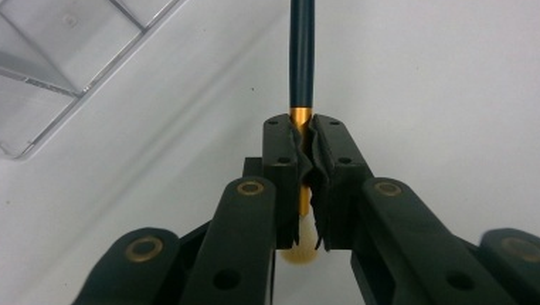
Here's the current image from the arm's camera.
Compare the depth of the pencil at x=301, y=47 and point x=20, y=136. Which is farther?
Point x=20, y=136 lies farther out.
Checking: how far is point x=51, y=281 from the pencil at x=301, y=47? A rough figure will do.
About 149 millimetres.
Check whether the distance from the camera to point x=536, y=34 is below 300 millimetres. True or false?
true
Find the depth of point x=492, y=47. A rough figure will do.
It's 135 millimetres away.
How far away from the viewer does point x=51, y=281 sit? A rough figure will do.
142 millimetres from the camera.
